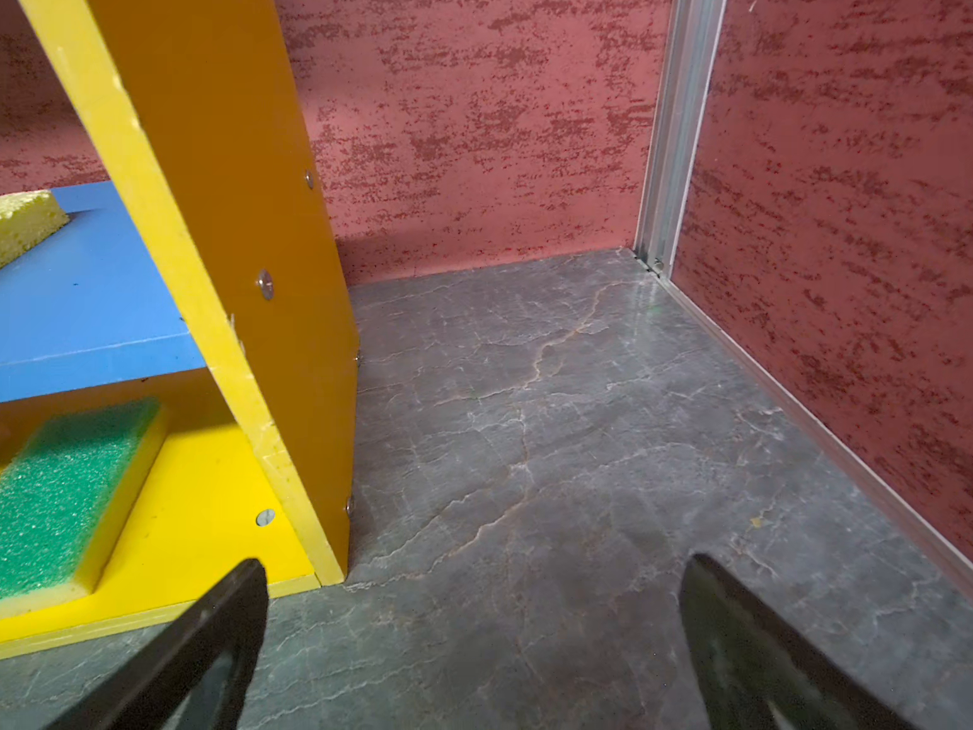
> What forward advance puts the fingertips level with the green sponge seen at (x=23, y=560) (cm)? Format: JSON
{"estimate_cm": 7.5}
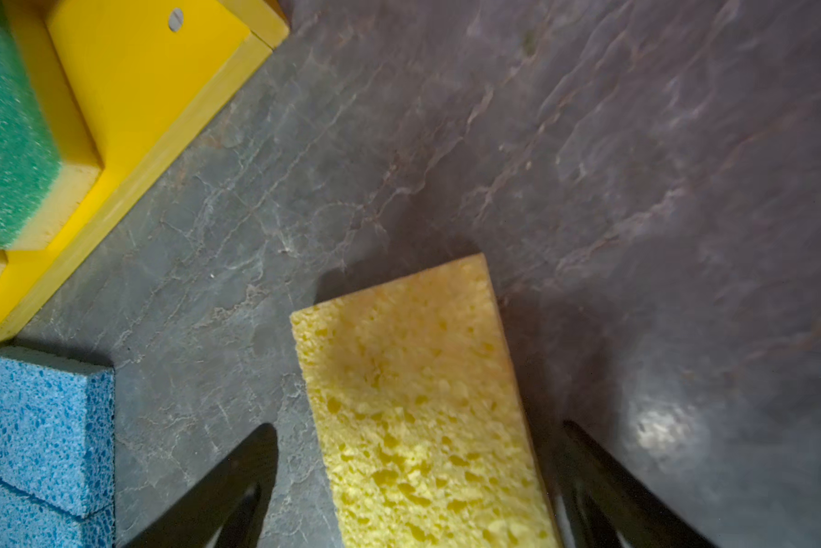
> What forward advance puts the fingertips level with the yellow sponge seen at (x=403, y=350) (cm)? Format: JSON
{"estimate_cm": 1.8}
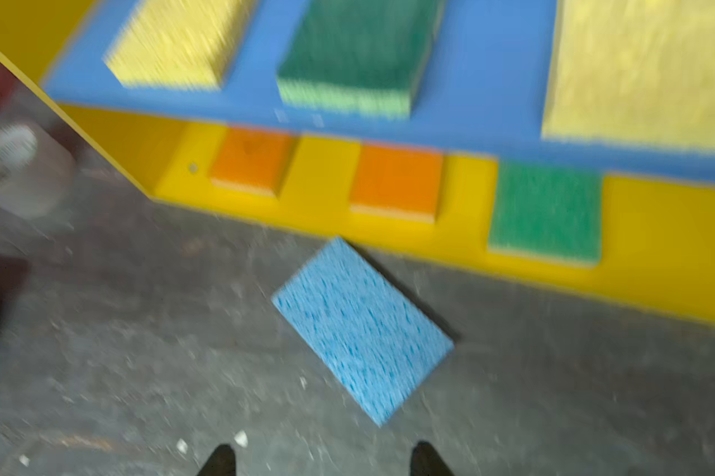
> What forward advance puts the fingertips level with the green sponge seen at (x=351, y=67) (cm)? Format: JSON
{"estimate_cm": 13.8}
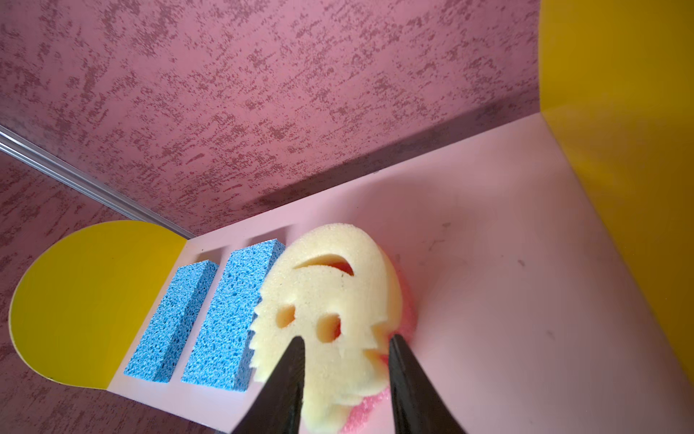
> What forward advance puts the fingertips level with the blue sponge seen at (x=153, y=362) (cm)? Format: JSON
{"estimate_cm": 9.7}
